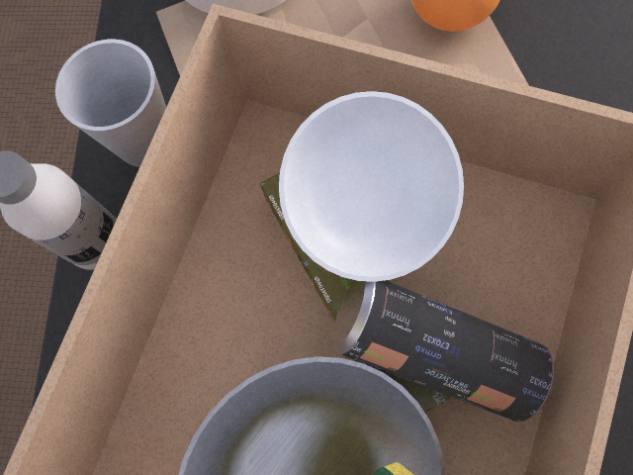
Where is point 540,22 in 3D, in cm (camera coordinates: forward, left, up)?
(55.5, -18.7, 18.0)

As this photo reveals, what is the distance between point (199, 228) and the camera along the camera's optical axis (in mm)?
517

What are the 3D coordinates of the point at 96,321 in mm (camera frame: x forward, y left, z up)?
(398, 135, -51)

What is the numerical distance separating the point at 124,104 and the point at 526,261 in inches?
13.42

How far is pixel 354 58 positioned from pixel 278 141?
4.90 inches

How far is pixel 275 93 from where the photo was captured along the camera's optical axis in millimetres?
518

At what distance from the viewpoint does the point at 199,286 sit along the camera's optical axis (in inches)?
19.84

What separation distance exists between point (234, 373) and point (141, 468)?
0.09m

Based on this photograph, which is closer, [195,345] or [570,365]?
[570,365]

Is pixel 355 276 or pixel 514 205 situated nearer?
pixel 355 276

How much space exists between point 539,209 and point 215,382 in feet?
0.91

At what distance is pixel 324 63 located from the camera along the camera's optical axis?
0.45 metres

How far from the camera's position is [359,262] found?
409mm

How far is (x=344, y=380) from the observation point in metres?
0.42

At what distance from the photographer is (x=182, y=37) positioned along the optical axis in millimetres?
571

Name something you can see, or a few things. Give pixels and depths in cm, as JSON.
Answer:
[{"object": "cup", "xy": [112, 97], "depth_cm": 52.0}, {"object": "bowl", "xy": [371, 186], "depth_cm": 41.9}, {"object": "can", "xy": [444, 349], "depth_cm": 39.4}, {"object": "bottle", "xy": [47, 207], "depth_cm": 41.4}]

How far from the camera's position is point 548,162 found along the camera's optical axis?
0.47 meters
